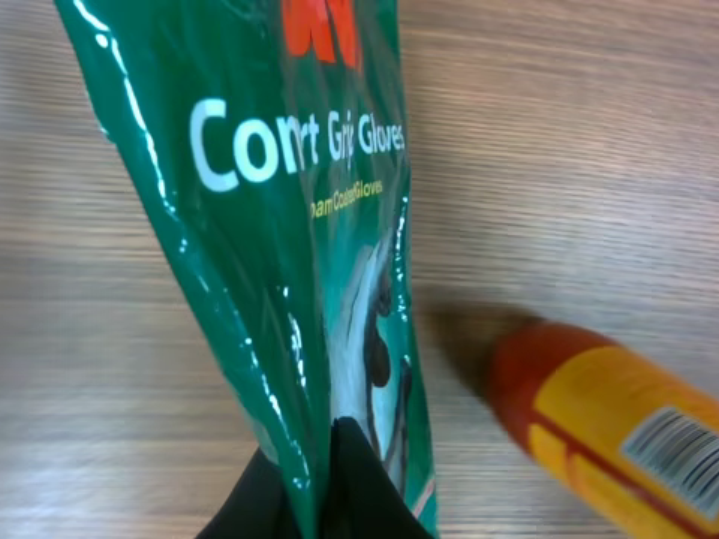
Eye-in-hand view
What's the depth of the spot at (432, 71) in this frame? Roughly 212 mm.
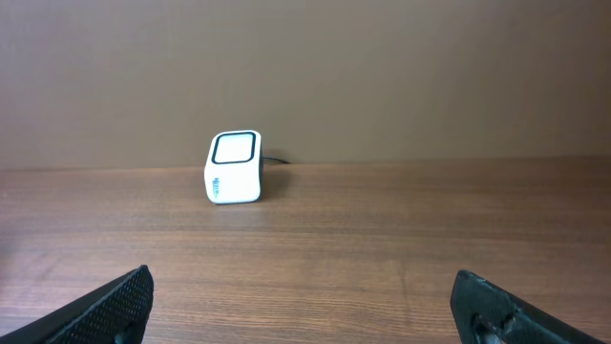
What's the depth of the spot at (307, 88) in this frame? Roughly 580 mm.
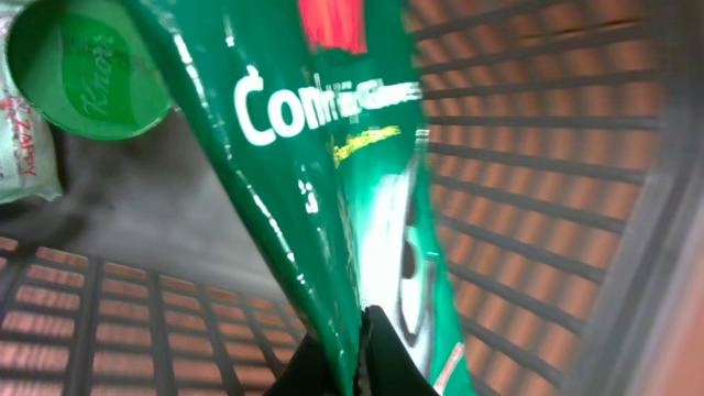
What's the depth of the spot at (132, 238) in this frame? Roughly 258 mm.
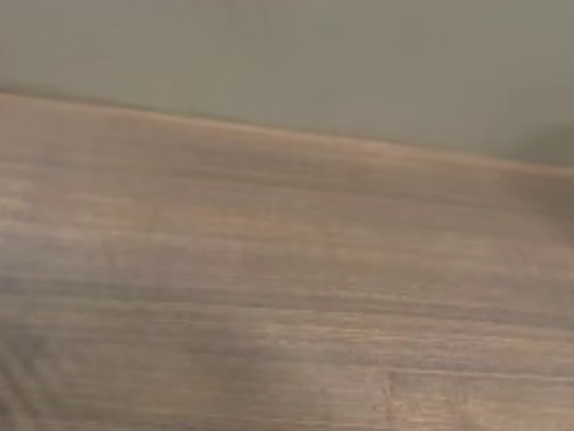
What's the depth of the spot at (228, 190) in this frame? Roughly 529 mm.
